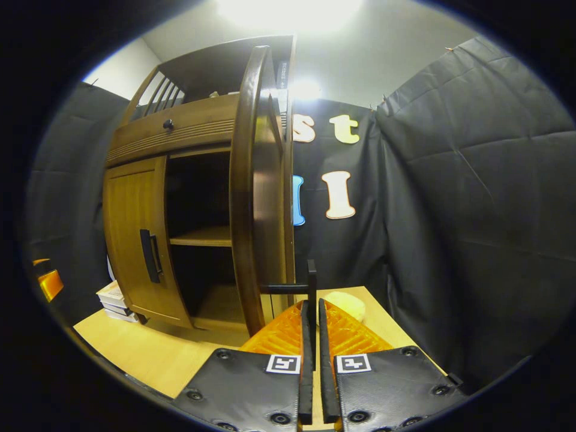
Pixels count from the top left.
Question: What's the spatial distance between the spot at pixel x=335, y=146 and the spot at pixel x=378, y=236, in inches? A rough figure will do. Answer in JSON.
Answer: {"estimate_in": 29}

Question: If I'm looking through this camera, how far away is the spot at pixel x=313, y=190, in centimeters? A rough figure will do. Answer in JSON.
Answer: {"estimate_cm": 117}

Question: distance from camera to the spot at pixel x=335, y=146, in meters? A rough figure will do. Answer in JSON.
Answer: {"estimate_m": 1.17}

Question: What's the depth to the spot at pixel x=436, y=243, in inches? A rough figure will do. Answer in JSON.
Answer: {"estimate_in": 25}

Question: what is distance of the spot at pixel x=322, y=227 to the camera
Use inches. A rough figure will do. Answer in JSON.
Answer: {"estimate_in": 46}

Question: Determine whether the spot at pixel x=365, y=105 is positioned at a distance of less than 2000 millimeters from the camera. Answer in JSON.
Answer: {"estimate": true}

